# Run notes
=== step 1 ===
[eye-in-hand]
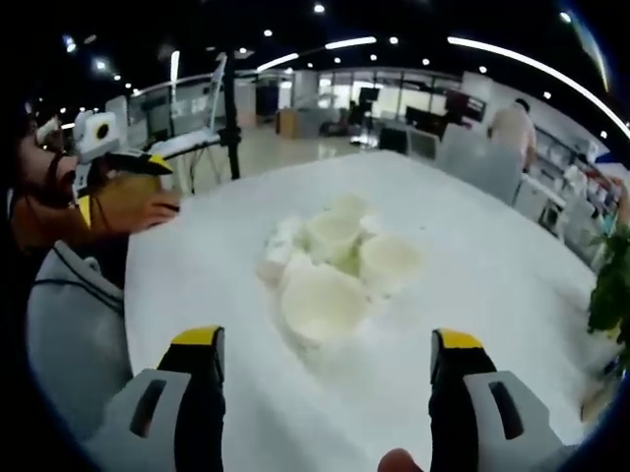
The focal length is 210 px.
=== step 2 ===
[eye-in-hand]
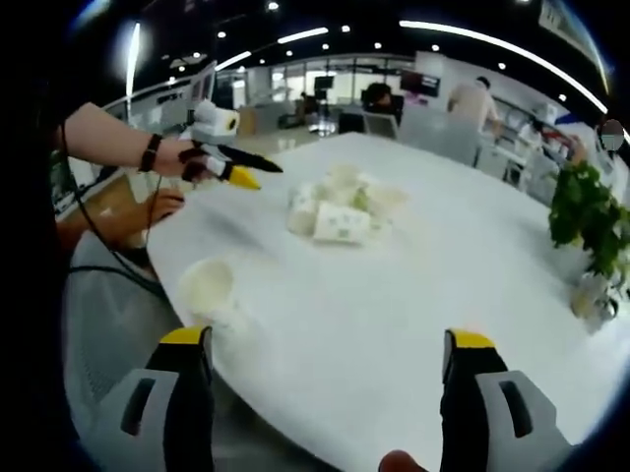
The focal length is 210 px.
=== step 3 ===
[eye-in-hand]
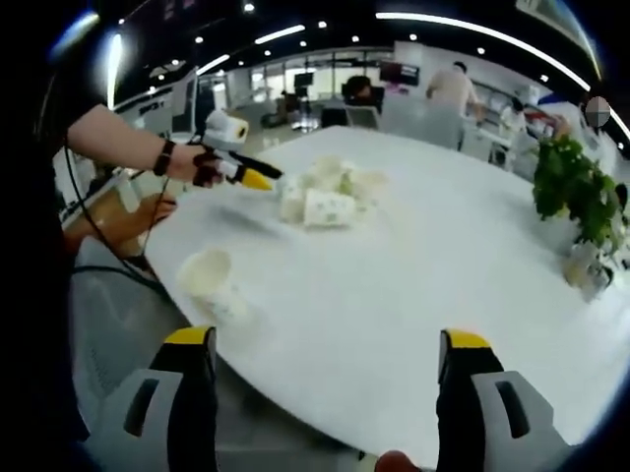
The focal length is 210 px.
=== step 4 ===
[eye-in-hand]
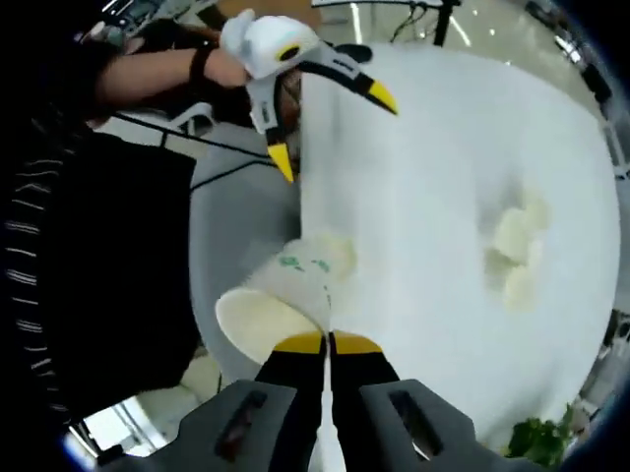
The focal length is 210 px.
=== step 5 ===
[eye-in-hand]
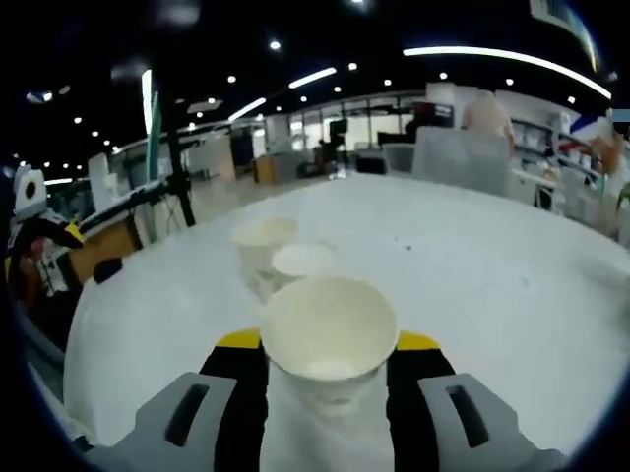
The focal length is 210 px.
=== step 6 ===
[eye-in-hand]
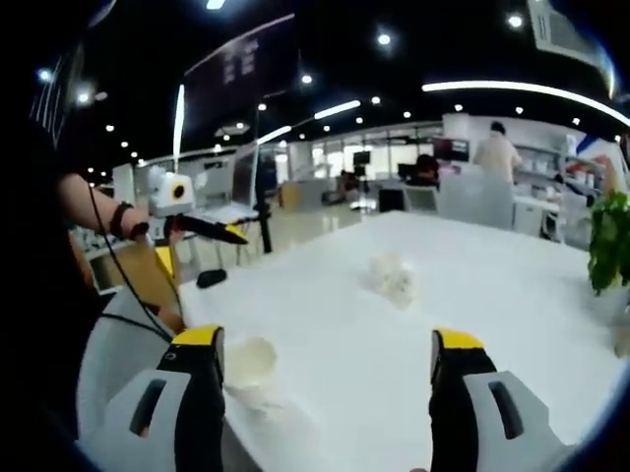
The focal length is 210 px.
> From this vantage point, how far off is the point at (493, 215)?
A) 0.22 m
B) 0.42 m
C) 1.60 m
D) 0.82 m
D) 0.82 m
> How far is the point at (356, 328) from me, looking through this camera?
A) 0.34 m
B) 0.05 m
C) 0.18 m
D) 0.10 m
A) 0.34 m
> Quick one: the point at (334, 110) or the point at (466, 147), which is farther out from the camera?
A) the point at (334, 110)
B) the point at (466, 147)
A) the point at (334, 110)
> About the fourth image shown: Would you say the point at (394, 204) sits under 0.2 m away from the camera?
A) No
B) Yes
A) No
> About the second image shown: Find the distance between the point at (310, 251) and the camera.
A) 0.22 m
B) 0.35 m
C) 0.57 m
B) 0.35 m
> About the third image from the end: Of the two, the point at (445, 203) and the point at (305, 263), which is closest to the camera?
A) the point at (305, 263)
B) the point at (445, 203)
A) the point at (305, 263)
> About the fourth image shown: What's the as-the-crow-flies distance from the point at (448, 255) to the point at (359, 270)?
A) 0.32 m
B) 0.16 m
B) 0.16 m
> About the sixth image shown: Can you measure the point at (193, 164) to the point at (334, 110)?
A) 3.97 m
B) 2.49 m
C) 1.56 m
A) 3.97 m
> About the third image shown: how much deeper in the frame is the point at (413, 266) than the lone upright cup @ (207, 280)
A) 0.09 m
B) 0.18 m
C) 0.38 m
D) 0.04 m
A) 0.09 m
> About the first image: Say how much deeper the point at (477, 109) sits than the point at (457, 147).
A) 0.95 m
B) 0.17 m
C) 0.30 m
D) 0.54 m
A) 0.95 m
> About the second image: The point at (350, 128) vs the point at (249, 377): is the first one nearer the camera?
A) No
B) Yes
A) No
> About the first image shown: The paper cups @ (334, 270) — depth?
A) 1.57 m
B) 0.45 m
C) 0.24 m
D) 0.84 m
C) 0.24 m
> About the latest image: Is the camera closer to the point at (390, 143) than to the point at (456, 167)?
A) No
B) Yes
A) No
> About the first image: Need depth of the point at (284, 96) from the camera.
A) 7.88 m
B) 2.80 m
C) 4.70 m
C) 4.70 m
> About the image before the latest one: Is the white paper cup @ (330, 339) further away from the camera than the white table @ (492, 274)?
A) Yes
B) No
B) No
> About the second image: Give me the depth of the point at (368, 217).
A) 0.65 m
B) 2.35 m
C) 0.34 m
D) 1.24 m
C) 0.34 m
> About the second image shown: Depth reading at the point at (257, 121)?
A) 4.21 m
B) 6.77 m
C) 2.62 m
A) 4.21 m
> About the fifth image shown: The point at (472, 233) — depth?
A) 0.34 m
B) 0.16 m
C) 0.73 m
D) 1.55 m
A) 0.34 m
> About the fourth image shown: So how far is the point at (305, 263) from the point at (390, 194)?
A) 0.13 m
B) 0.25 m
B) 0.25 m
